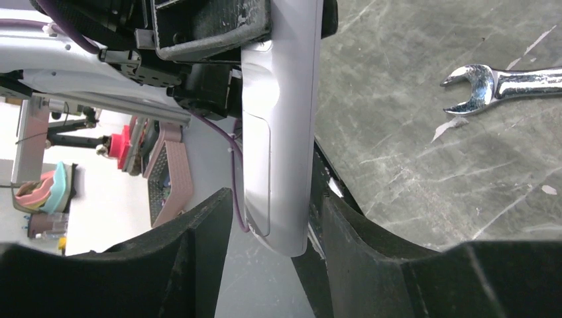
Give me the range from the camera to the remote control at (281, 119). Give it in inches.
4.6
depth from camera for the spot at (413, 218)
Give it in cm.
26.6
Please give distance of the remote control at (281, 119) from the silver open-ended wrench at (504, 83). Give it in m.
0.202
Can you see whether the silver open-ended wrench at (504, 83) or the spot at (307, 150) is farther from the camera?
silver open-ended wrench at (504, 83)
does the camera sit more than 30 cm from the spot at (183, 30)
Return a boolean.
False
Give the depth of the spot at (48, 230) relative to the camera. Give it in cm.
256.8
